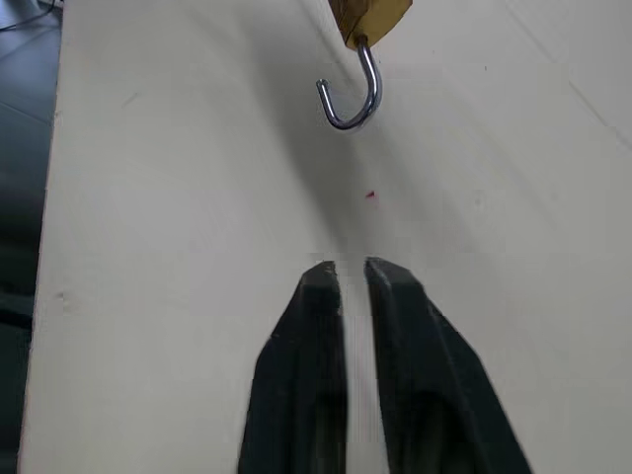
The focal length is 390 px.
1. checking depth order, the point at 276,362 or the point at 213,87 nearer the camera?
point at 276,362
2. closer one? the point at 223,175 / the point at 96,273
point at 96,273
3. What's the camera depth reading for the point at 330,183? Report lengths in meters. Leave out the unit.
0.222
